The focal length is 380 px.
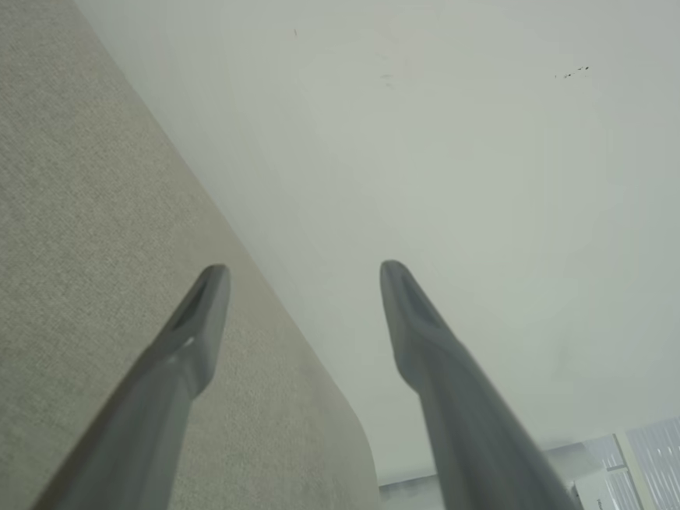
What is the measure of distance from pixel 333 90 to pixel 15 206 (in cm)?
43.6

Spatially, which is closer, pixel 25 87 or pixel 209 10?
pixel 25 87

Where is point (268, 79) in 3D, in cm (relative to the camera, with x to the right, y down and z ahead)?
(-9.9, -24.0, 51.2)

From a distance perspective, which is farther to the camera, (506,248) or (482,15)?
(506,248)

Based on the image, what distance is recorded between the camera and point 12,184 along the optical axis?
18.4 cm

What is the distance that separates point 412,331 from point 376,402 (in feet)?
3.196

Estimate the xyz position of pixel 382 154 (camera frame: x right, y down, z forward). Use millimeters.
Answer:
(65, -157, 597)

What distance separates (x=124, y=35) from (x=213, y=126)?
152 millimetres

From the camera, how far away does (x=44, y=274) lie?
18.5cm

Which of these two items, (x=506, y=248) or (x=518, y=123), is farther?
(x=506, y=248)

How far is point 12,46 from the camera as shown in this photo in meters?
0.213

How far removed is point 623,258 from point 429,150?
1.614 feet

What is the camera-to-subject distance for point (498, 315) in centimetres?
83.7

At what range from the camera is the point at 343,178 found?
2.004 feet

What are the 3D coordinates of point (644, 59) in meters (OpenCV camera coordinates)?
(0.440, -0.282, 0.546)

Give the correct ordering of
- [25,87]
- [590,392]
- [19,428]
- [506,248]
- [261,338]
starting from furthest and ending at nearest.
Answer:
[590,392]
[506,248]
[261,338]
[25,87]
[19,428]

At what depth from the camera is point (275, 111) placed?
1.765 ft

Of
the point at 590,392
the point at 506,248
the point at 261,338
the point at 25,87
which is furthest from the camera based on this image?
the point at 590,392

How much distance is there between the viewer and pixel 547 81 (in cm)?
55.7

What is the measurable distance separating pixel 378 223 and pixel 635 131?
434mm

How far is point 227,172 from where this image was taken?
22.89 inches

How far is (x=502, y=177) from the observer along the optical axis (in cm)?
64.6
